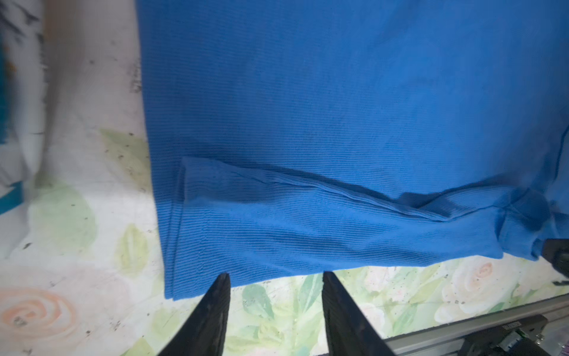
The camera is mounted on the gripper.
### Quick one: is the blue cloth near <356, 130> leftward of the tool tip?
no

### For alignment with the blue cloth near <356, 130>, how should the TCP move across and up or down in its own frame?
59 mm to the right and 48 mm up

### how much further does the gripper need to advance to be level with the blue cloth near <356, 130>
80 mm

